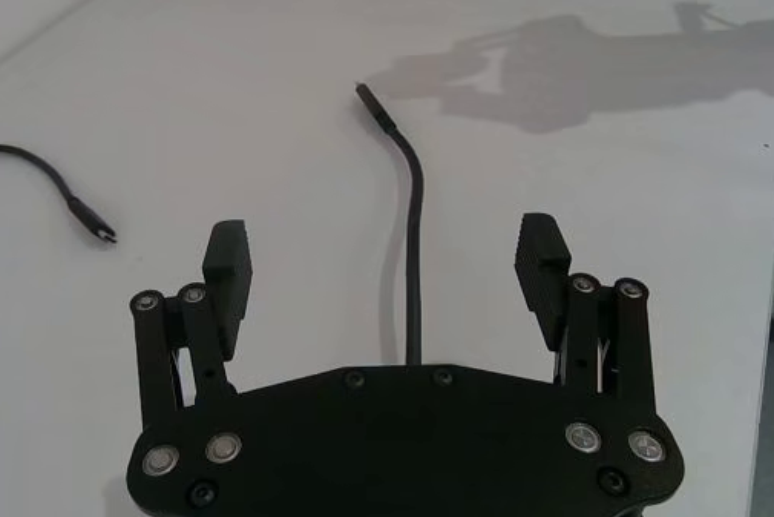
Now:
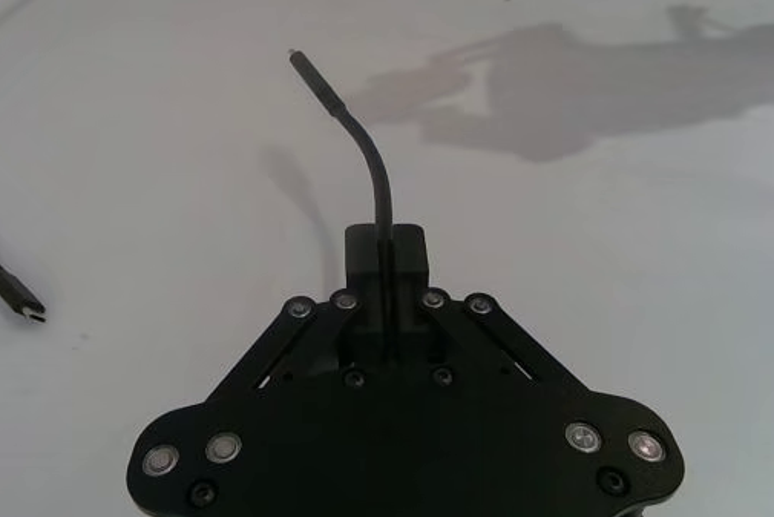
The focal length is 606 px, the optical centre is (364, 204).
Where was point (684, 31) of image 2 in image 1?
[686, 25]
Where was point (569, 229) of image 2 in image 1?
[559, 188]
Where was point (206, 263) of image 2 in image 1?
[248, 203]
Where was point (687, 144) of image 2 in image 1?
[673, 122]
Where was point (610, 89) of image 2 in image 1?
[611, 74]
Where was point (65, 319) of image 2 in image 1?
[131, 243]
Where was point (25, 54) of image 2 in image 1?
[99, 30]
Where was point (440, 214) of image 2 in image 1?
[450, 172]
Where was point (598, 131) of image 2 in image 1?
[596, 108]
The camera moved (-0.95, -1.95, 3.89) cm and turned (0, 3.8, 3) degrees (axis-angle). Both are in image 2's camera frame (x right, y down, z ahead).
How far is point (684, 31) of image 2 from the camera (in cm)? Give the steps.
Match in image 1: (686, 25)
Lens distortion: small
With the camera's turn undone = (686, 25) rotated by (0, -3.8, -3) degrees = (627, 16)
Parallax in x = 627 − 684 = -57 px
Pixels from centre = 627 − 364 = 263 px
Depth = (focal length × move right − pixels from centre × move ahead) / parallax = (606 × (-0.95) − 263 × 3.89) / (-57) = (-575.7 − 1023.07) / (-57) = -1598.77 / (-57) = 28.0 cm
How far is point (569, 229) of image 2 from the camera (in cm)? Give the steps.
Match in image 1: (559, 188)
Lens distortion: small
With the camera's turn undone = (559, 188) rotated by (0, -3.8, -3) degrees = (514, 179)
Parallax in x = 514 − 569 = -55 px
Pixels from centre = 514 − 364 = 150 px
Depth = (focal length × move right − pixels from centre × move ahead) / parallax = (606 × (-0.95) − 150 × 3.89) / (-55) = (-575.7 − 583.5) / (-55) = -1159.2 / (-55) = 21.1 cm
